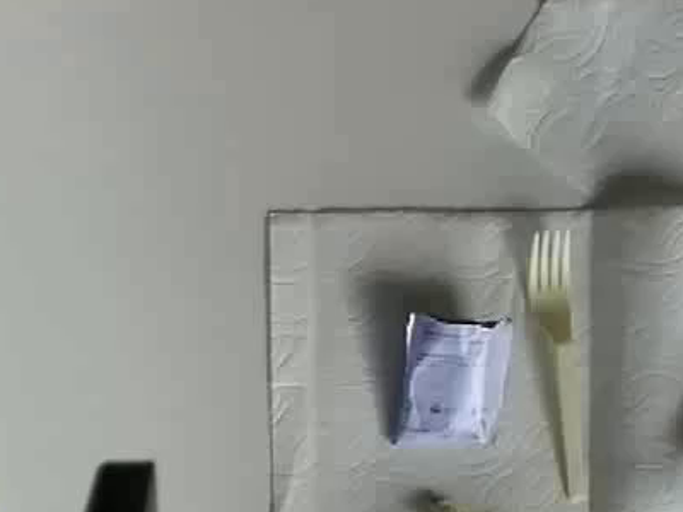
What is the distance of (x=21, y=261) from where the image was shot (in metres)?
0.60

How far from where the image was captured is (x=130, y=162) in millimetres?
619

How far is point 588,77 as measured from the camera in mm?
694

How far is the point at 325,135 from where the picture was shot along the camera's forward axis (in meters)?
0.65

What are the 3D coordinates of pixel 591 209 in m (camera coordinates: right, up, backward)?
(0.135, 0.025, -0.694)

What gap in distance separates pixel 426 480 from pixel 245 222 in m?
0.17

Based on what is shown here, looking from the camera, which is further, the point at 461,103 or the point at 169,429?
the point at 461,103

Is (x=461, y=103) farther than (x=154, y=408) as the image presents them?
Yes

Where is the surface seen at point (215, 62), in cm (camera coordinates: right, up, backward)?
(-6.3, 9.6, -63.2)

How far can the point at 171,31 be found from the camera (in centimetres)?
62.6

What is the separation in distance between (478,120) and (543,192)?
5.3 cm

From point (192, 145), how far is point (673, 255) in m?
0.28

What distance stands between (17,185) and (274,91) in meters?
0.14

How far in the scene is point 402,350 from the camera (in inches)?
25.95

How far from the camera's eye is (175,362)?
0.62m

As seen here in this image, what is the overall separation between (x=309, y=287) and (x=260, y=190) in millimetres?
56

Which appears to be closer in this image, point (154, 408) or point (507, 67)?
point (154, 408)

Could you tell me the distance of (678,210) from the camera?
2.327 feet

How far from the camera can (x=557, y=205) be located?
688mm

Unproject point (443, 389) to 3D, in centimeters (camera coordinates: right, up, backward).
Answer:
(5.2, -7.0, -65.4)

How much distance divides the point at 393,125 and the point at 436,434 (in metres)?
0.16
